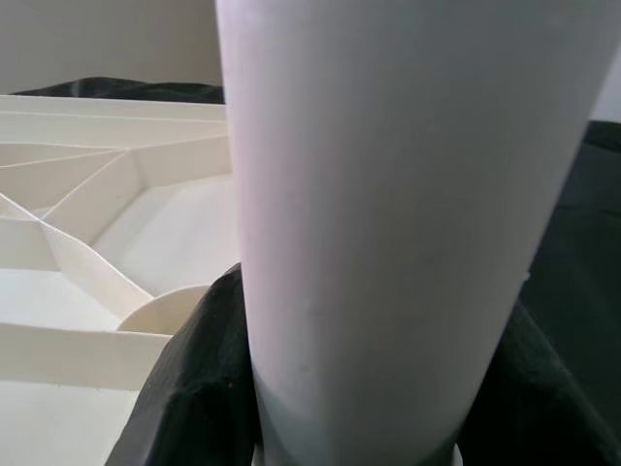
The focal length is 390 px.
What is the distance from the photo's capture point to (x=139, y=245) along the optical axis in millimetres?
220

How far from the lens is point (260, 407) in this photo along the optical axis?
6.3 centimetres

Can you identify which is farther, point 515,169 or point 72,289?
point 72,289

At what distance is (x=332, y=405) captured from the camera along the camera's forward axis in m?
0.06

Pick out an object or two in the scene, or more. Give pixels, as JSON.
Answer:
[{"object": "leg", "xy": [389, 195]}]

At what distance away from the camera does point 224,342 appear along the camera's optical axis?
0.06 m

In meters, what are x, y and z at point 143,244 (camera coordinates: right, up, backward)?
(-0.094, -0.009, -0.221)

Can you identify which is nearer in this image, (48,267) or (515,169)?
(515,169)

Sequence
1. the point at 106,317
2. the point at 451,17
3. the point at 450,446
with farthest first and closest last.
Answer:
1. the point at 106,317
2. the point at 450,446
3. the point at 451,17

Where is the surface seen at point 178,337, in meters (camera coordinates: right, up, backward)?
(-0.021, -0.018, -0.063)

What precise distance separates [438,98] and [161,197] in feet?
0.84

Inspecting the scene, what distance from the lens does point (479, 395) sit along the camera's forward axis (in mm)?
61

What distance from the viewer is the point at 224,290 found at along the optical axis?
0.227 ft

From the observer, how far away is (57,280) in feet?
0.64

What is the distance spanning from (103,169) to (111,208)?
0.084ft

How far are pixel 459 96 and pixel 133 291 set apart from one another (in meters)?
0.15

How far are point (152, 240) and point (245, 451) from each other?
7.22 inches

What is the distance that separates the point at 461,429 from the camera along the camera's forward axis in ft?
0.21
